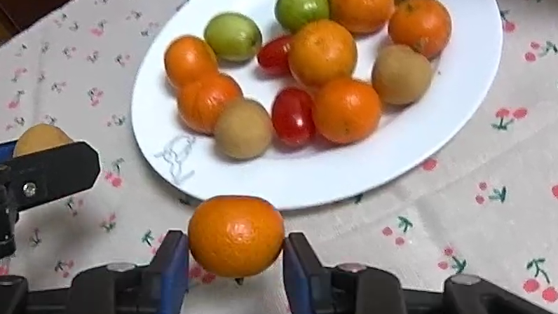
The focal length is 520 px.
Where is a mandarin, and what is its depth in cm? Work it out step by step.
Pixel: (235, 236)
Opposite edges: (236, 195), (236, 279)
Size in pixels = 279 − 195 = 84 px
Actual size ≈ 2.4 cm
Distance from the camera = focal length × actual size / size in pixels = 520 × 2.4 / 84 = 14.9 cm
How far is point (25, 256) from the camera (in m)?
0.271
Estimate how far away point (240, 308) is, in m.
0.201
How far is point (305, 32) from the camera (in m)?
0.247
